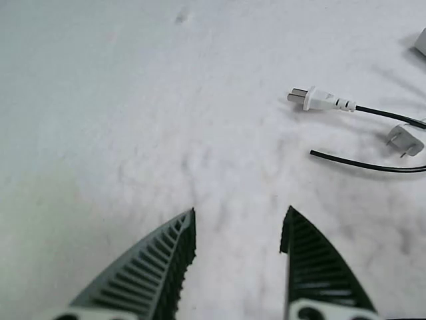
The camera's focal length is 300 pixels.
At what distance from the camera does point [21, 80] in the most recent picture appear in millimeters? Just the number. 303
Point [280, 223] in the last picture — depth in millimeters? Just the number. 204
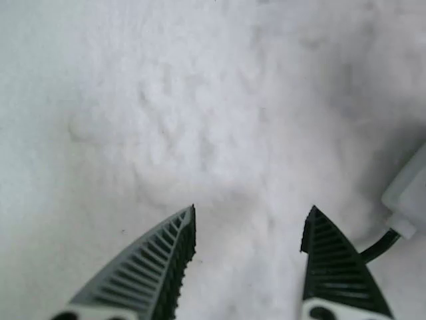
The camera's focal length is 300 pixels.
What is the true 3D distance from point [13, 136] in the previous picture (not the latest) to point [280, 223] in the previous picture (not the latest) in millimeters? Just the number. 239
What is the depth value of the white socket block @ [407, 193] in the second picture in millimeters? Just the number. 131
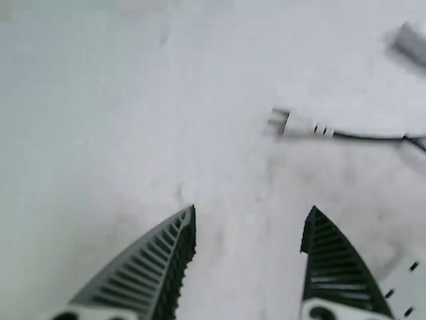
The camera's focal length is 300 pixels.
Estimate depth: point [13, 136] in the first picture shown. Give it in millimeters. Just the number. 265
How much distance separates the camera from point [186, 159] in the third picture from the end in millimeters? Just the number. 237
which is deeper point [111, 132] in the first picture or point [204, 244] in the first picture point [111, 132] in the first picture
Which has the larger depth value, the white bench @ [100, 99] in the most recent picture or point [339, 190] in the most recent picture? white bench @ [100, 99] in the most recent picture
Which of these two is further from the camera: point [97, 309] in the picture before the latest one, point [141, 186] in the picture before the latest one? point [141, 186] in the picture before the latest one
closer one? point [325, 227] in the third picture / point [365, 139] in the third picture point [325, 227] in the third picture
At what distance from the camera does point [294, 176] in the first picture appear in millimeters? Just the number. 221
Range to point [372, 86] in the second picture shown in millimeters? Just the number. 157
